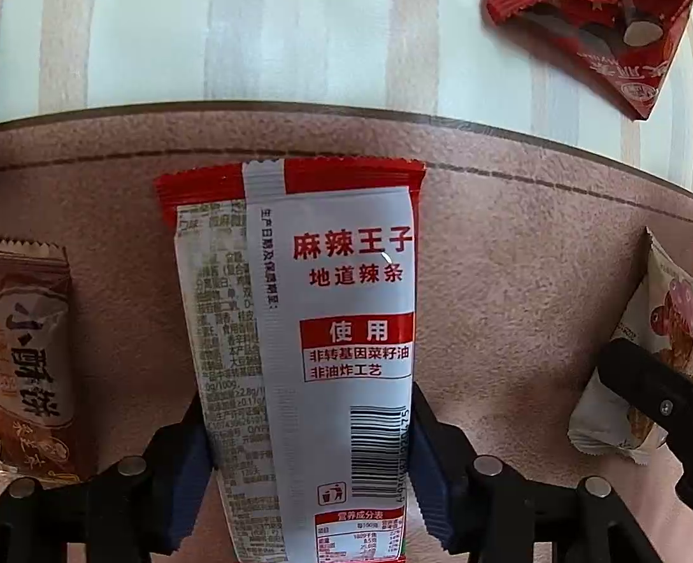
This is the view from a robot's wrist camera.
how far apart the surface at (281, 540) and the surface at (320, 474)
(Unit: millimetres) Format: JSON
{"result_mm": 28}

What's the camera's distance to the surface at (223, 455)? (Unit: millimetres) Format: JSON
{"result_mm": 85}

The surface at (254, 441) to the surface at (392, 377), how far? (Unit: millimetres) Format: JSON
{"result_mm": 35}

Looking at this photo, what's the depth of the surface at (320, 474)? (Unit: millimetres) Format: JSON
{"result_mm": 89}

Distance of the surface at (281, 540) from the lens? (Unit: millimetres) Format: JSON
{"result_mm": 93}

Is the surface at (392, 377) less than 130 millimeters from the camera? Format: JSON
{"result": true}

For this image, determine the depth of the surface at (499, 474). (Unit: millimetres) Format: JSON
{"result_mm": 68}

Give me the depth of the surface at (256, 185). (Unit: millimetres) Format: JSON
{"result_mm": 74}

